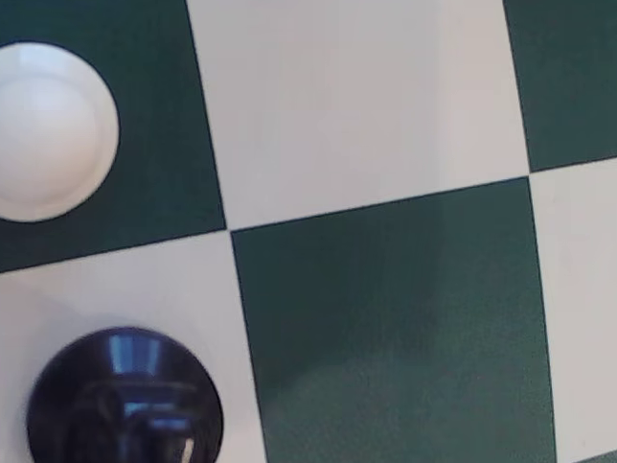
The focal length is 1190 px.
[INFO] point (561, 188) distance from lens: 14.1 cm
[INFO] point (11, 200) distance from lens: 11.9 cm
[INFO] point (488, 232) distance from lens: 13.9 cm
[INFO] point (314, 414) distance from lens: 13.6 cm
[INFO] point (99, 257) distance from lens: 12.8 cm
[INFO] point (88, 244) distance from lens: 12.8 cm
